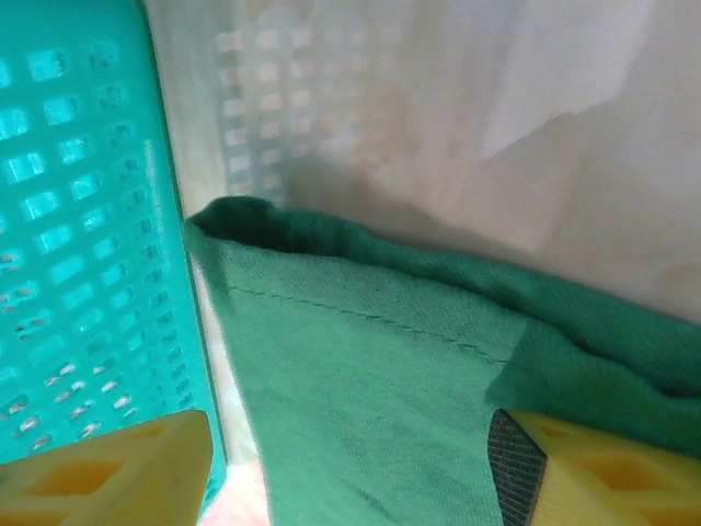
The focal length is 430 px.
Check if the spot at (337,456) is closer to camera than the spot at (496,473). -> No
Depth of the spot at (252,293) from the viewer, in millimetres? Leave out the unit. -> 116
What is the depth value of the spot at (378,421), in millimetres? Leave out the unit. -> 127
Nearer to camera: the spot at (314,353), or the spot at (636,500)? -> spot at (636,500)
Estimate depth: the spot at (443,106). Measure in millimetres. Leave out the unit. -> 78
